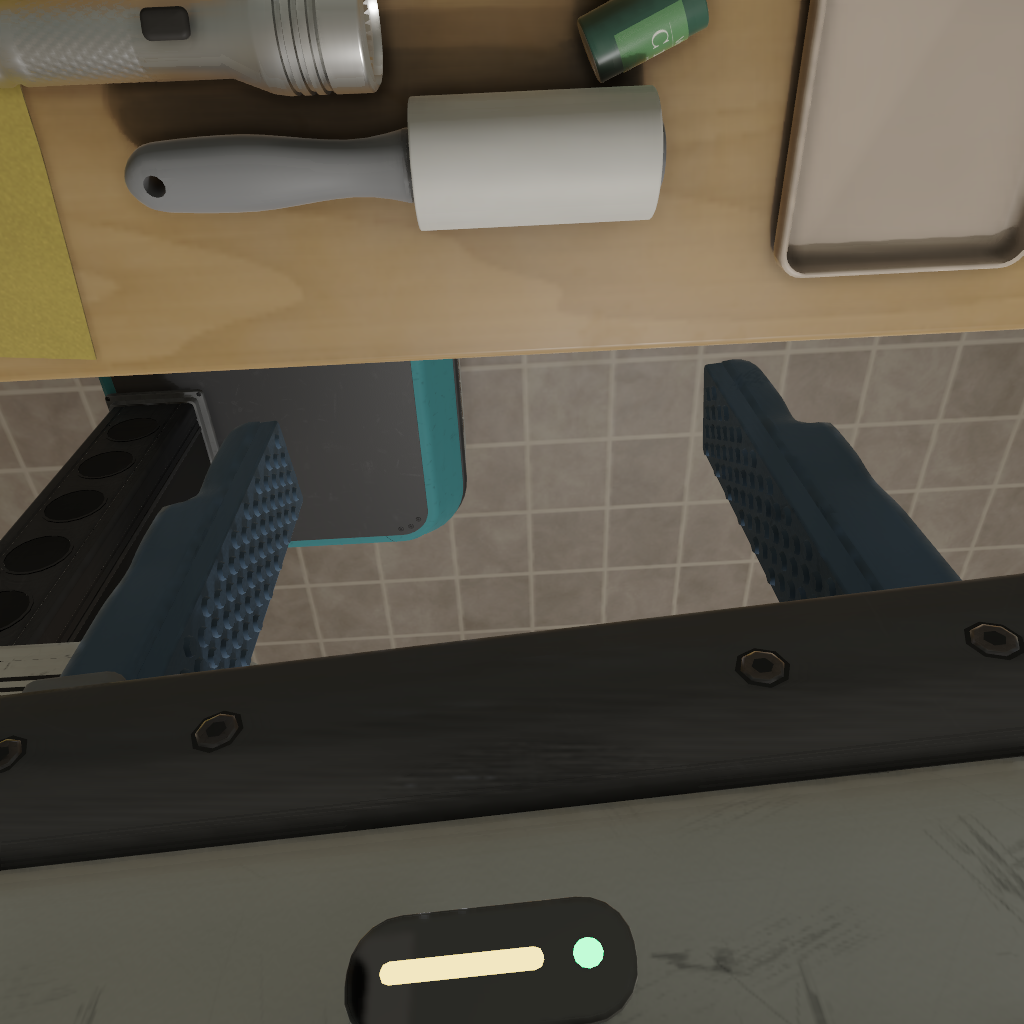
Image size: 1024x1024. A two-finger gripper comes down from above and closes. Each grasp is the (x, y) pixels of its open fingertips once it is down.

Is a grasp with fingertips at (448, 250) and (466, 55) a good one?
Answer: Yes

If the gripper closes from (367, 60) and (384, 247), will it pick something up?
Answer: No

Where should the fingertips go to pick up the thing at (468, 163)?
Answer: [[531, 56], [532, 242]]

